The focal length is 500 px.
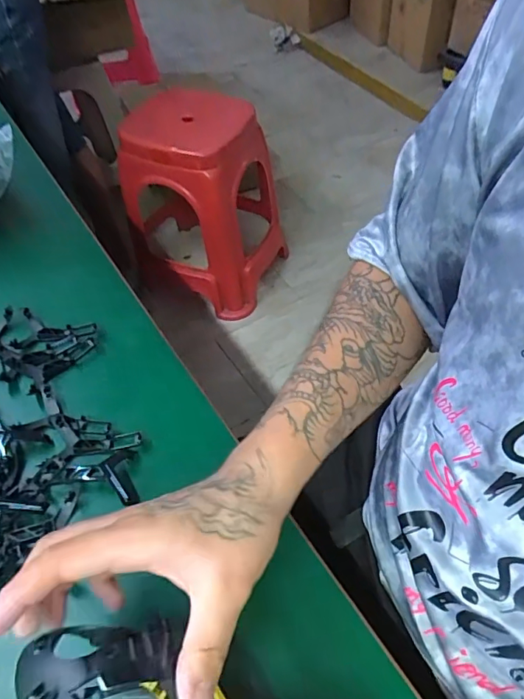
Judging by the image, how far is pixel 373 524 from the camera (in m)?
0.420

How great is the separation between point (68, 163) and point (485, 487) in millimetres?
1338

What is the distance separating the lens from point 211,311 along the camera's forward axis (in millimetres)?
1511

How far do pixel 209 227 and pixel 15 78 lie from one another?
0.512m

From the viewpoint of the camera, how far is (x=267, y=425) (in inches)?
13.35

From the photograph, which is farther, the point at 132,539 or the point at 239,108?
the point at 239,108

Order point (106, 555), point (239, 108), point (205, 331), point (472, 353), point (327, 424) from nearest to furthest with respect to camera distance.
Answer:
point (106, 555), point (472, 353), point (327, 424), point (239, 108), point (205, 331)

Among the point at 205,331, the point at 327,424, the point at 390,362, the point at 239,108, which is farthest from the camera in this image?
the point at 205,331

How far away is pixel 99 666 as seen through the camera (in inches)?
9.48

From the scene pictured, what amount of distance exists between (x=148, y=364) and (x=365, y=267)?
8.89 inches

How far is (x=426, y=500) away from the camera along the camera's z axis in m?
0.337

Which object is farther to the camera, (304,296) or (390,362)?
(304,296)

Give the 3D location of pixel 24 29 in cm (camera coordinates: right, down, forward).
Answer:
(-40.2, -54.2, 96.6)

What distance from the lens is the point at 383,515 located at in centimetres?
39.3

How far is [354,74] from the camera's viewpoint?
230.6cm

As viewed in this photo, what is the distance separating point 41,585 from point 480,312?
0.274 metres

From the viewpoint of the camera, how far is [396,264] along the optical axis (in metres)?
0.378

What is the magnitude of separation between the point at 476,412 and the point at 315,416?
107 millimetres

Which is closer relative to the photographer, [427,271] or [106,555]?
[106,555]

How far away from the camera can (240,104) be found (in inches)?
48.67

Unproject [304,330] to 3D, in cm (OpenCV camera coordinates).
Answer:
(12.9, -5.0, 148.1)

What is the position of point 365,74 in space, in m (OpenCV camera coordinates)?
(0.465, -1.189, 2.287)

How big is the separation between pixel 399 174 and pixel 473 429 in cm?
21.1
